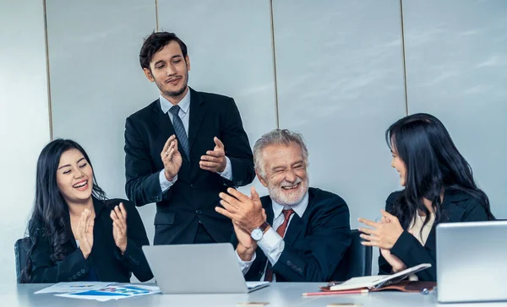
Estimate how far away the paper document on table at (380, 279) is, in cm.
254.3
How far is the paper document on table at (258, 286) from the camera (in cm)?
281.6
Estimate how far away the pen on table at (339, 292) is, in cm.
253.1
